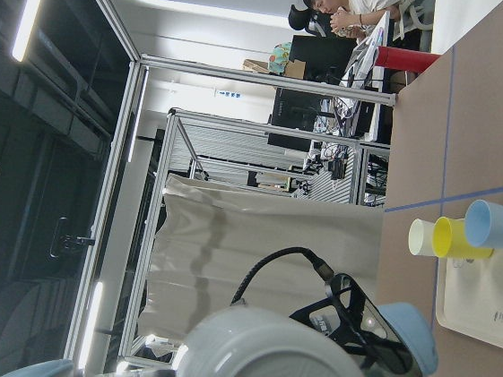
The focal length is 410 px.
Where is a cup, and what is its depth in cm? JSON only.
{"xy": [449, 238], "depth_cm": 78.3}
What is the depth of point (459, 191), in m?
0.906
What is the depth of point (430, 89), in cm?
115.2
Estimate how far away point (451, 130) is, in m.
0.990
